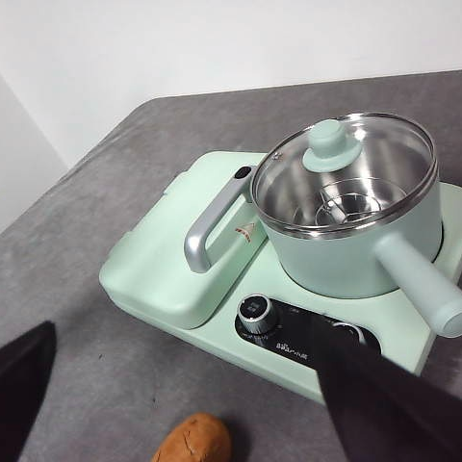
How far off are the gripper fingertips from the knob at <257, 313>? Answer in a sentence.
=> Measured at the fingertips, my distance to the knob at <257, 313> is 29.0 centimetres.
What's the approach distance from the fingertips to the lid at <349, 173>? Answer in a sentence.
=> In the gripper's forward direction, the gap from the tips to the lid at <349, 173> measures 26.7 centimetres.
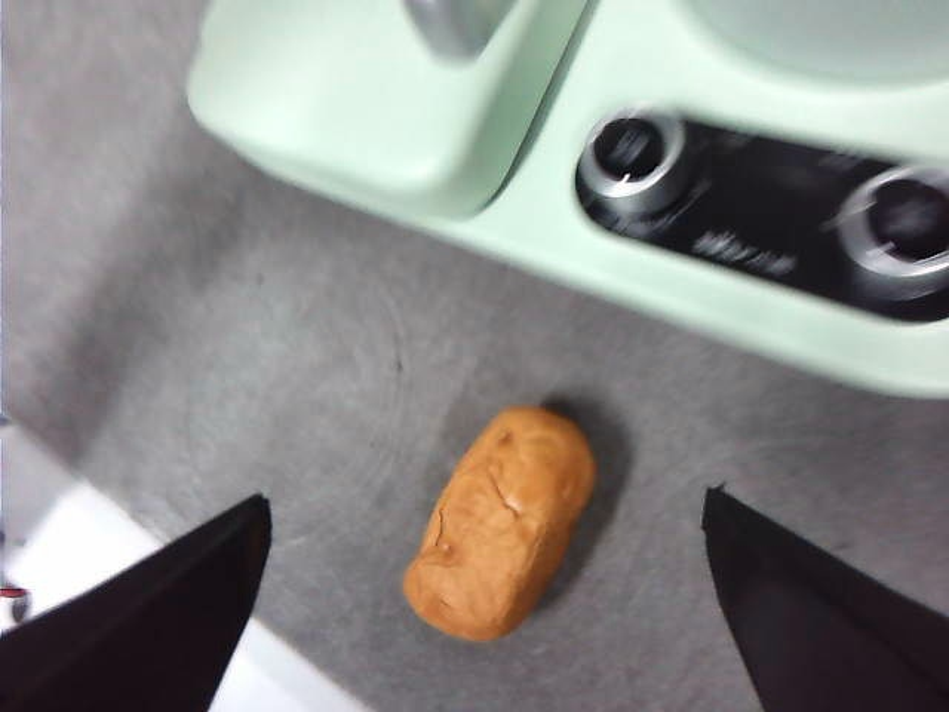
How far off are the gripper fingertips from the orange-brown potato at <515, 496>? Answer in a sentence.
=> Measured at the fingertips, my distance to the orange-brown potato at <515, 496> is 12.4 centimetres.
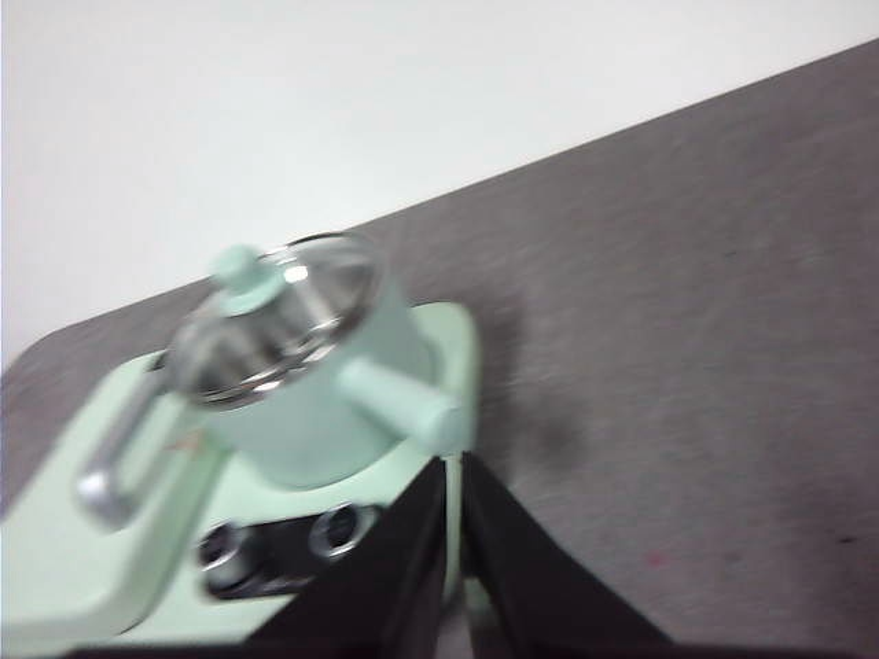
How far off are the gripper fingertips from the lid at <282, 305>? Answer in a sentence.
=> Measured at the fingertips, my distance to the lid at <282, 305> is 29.4 centimetres.
